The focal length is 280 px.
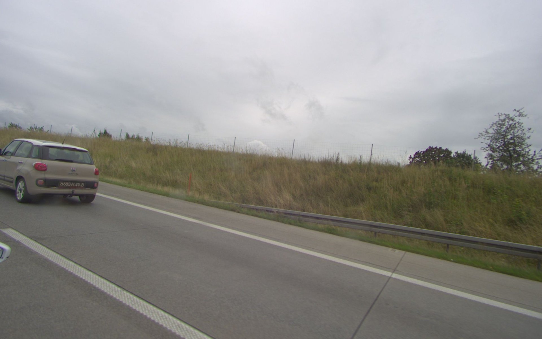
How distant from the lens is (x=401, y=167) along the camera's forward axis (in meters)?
15.7

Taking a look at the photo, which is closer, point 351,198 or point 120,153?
point 351,198

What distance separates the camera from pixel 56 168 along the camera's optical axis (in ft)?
21.1

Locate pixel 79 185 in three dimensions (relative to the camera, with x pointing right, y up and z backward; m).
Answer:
(-4.52, -0.19, -6.52)

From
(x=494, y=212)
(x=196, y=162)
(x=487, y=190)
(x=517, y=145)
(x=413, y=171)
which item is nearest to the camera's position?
(x=494, y=212)

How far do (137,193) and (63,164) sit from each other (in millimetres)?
6491

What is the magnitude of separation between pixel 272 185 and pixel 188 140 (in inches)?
471

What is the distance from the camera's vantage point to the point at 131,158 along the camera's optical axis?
24.6 meters

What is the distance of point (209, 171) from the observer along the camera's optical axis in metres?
19.3

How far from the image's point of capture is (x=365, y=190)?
1429 centimetres

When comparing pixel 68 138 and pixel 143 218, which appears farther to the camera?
pixel 68 138

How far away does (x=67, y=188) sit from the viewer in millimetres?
6483

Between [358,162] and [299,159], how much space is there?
3863mm

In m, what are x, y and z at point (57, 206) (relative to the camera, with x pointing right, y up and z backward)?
(-5.37, -0.71, -6.97)

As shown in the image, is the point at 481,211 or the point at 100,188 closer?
the point at 100,188

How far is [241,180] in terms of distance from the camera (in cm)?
1752

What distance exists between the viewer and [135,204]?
956 cm

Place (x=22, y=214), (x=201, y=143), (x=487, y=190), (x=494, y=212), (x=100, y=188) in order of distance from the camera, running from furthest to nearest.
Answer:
(x=201, y=143), (x=487, y=190), (x=494, y=212), (x=100, y=188), (x=22, y=214)

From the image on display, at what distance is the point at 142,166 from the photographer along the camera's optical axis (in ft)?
72.2

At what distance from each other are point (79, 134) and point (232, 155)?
81.1 ft

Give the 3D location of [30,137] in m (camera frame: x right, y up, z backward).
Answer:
(-31.33, 4.96, -36.04)

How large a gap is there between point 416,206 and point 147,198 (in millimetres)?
11630

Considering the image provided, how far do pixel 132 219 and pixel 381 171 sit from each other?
1289 centimetres
